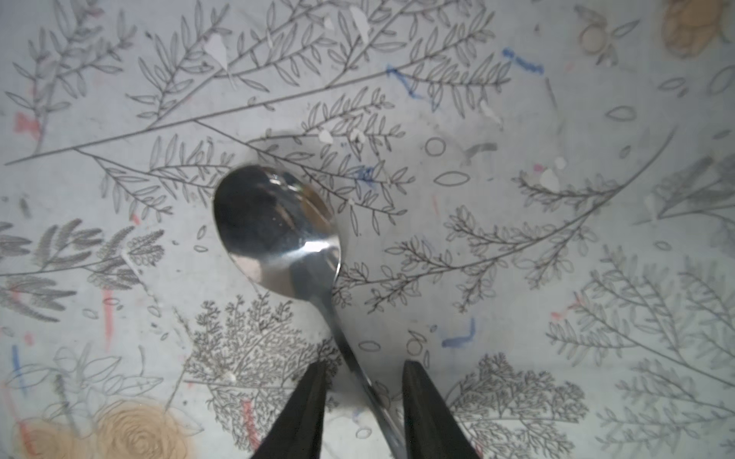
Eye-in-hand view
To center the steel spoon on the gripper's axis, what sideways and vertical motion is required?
About 31 millimetres to the left and 44 millimetres up.
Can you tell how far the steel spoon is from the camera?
Around 84 millimetres.
